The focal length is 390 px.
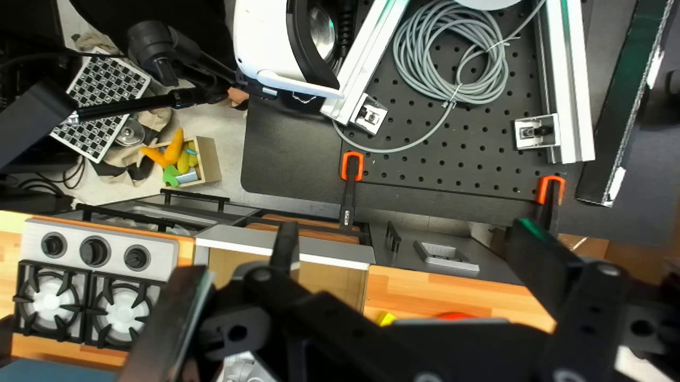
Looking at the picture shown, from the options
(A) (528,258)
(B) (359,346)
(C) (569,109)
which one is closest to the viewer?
(B) (359,346)

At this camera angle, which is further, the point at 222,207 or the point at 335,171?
the point at 222,207

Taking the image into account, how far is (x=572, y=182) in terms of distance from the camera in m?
0.524

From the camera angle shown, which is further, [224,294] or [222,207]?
[222,207]

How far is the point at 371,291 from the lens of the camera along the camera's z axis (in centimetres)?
71.1

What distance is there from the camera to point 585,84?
1.554ft

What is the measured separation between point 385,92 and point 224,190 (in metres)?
0.893

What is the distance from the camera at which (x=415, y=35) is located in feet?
1.689

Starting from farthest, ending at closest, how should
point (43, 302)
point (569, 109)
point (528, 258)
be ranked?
point (43, 302), point (569, 109), point (528, 258)

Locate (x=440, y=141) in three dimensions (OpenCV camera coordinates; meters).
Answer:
(0.135, -0.069, 0.528)

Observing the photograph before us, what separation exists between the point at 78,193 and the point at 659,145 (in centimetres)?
155.7

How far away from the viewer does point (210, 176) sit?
1.210 meters

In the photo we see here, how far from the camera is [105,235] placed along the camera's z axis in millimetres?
731

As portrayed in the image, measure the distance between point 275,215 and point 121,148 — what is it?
0.538m

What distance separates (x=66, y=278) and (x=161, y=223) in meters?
0.189

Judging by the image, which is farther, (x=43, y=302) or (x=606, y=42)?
(x=43, y=302)

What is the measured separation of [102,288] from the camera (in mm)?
727

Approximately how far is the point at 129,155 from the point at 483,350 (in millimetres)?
1374

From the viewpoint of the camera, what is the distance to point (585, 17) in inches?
19.87

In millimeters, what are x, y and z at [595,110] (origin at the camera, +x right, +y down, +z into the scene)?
(337, -109, 514)

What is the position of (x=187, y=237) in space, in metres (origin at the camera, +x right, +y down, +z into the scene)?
(-0.294, 0.087, 0.748)

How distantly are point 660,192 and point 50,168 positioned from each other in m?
1.565

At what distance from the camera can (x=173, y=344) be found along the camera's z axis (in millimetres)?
85
